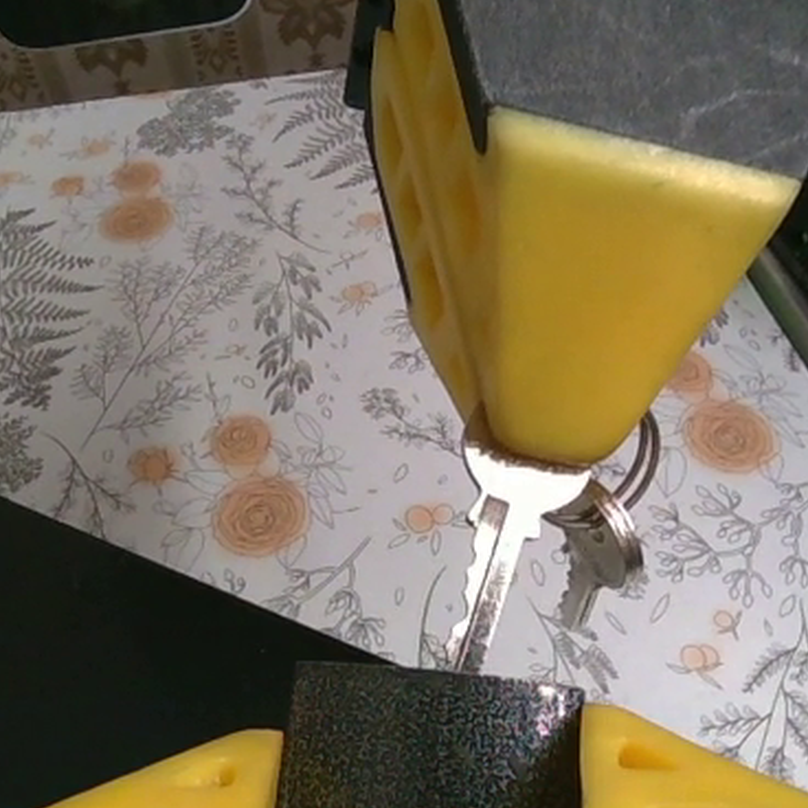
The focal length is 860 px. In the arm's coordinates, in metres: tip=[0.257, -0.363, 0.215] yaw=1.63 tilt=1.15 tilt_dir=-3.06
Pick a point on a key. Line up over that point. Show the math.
Key: at (495, 550)
Going straight down, the gripper lands at: (419, 764)
Gap right in the image ≈ 0.010 m
Gap up in the image ≈ 0.021 m
Image right, in the arm's axes = (cos(yaw), sin(yaw)) = (cos(1.63), sin(1.63)) = (-0.059, 0.998)
Image up, in the arm's axes = (-sin(yaw), cos(yaw)) = (-0.998, -0.059)
Move = gap right · image right + gap up · image up = 0.010 · (-0.059, 0.998) + 0.021 · (-0.998, -0.059) = (-0.022, 0.009) m
New position = tip + move = (0.257, -0.363) + (-0.022, 0.009) = (0.235, -0.354) m
Distance to move = √((-0.022)² + 0.009²) = 0.024 m
Already lined up (within 0.02 m)? 0.024 ≥ 0.02, so no
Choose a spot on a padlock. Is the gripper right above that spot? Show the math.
Padlock: at (429, 804)
Going straight down, the gripper lands at: (419, 764)
Gap right in the image ≈ 0.002 m
Gap up in the image ≈ -0.006 m
Image right, in the arm's axes = (cos(yaw), sin(yaw)) = (cos(1.63), sin(1.63)) = (-0.059, 0.998)
Image up, in the arm's axes = (-sin(yaw), cos(yaw)) = (-0.998, -0.059)
Move = gap right · image right + gap up · image up = 0.002 · (-0.059, 0.998) + (-0.006) · (-0.998, -0.059) = (0.006, 0.002) m
New position = tip + move = (0.257, -0.363) + (0.006, 0.002) = (0.263, -0.361) m
Distance to move = √(0.006² + 0.002²) = 0.006 m
Lined up (within 0.02 m)? 0.006 < 0.02, so yes
